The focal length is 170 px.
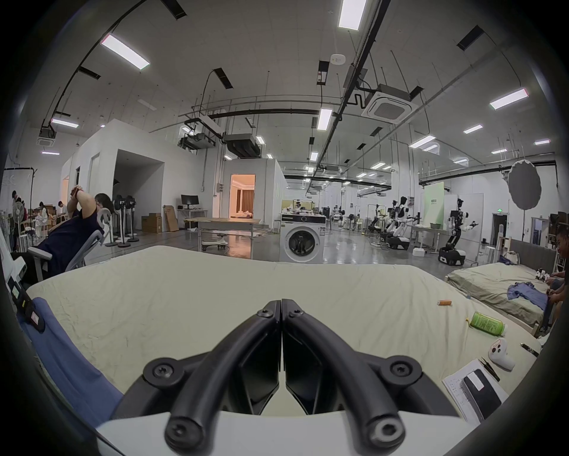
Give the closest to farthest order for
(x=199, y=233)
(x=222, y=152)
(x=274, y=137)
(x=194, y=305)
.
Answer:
(x=194, y=305), (x=199, y=233), (x=222, y=152), (x=274, y=137)

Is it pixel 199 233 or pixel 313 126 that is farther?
pixel 313 126

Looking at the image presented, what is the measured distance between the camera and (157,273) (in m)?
0.650

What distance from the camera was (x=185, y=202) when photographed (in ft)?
17.172

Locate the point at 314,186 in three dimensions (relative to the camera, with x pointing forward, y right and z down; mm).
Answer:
(8285, 1499, -2103)

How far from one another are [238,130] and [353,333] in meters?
9.563

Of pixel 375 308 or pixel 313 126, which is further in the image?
pixel 313 126

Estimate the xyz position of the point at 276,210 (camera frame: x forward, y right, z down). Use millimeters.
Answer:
(7503, -361, -811)

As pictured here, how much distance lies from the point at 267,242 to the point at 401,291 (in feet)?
14.103

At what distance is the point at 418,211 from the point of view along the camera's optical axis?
5.631m

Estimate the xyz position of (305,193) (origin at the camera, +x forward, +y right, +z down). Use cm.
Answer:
(837.5, 107.9, -177.4)

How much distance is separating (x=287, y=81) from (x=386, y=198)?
22.808ft

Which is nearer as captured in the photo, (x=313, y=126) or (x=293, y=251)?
(x=293, y=251)

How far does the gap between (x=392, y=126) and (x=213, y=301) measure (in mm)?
8739

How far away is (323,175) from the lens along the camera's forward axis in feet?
27.672

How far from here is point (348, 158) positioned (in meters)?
9.722

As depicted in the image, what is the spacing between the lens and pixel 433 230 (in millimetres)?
3512

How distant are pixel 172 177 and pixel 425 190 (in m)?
8.674

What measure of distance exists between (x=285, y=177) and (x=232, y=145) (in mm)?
3548

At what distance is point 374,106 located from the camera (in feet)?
8.567

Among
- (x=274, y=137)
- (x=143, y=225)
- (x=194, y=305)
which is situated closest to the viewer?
(x=194, y=305)

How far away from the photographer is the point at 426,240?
4.475 metres

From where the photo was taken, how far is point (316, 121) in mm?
6857
